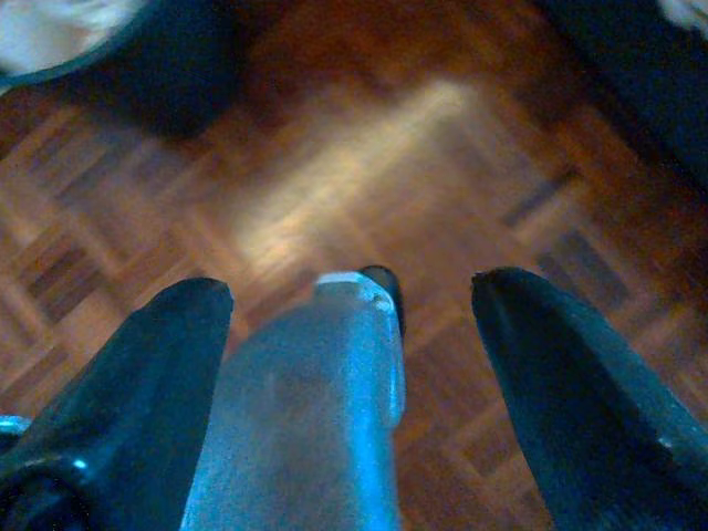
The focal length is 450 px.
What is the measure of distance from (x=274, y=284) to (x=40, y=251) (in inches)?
14.77

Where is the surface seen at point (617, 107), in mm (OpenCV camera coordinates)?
(370, -217, 620)

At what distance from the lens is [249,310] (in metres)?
0.665

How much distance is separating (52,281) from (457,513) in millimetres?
707

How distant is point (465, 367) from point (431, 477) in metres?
0.170

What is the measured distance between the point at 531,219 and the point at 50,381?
2.514ft

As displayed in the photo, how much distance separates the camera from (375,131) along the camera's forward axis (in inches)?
25.23

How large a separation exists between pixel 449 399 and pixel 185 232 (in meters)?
0.461

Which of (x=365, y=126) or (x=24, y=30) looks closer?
(x=24, y=30)

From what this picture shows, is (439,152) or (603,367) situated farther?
(439,152)

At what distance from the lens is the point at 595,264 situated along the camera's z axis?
0.636 meters

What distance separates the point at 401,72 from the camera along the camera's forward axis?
0.636m

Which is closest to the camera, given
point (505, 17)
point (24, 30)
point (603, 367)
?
point (603, 367)

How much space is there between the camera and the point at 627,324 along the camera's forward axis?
0.647 m

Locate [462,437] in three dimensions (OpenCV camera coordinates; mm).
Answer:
(161, 255, 655)

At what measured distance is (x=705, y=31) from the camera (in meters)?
0.438

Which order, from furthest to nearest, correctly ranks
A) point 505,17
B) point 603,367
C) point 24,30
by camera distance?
point 505,17 → point 24,30 → point 603,367

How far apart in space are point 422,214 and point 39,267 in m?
0.593

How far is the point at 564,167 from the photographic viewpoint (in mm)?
631

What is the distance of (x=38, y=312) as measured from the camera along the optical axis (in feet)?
2.276

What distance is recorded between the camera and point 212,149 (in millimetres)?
658

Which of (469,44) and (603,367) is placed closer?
(603,367)

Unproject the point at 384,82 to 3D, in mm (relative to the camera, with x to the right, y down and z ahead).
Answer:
(45, -259, 638)
